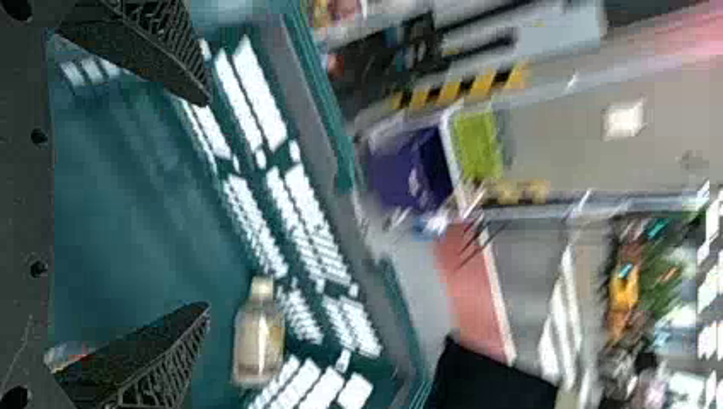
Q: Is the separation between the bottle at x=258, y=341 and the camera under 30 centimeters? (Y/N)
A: N
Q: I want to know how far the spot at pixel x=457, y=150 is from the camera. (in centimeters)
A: It's 184 centimeters away.
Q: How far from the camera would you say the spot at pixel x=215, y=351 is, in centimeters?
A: Approximately 48 centimeters.
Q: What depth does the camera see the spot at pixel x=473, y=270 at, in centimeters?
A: Roughly 321 centimeters.
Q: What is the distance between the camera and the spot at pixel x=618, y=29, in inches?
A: It's about 41 inches away.
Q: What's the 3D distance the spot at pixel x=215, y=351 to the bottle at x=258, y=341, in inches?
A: Best guess: 3 inches.
